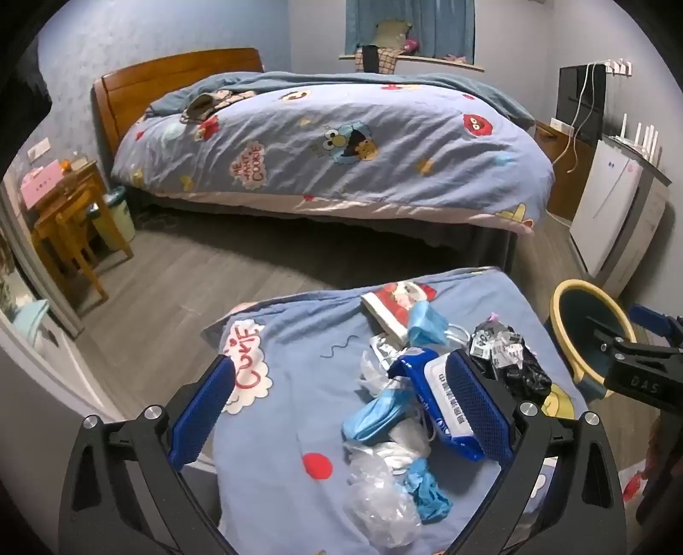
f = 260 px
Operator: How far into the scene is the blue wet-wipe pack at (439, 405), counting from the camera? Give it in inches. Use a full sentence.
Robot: The camera sees the blue wet-wipe pack at (439, 405) at a depth of 8.9 inches.
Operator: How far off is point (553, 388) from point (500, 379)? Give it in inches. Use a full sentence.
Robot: A string stretched from point (500, 379) to point (553, 388) would measure 5.8 inches.
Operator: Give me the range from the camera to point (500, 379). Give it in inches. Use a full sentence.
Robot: In this image, the depth of point (500, 379) is roughly 9.7 inches.
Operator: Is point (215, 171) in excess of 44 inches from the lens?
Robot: no
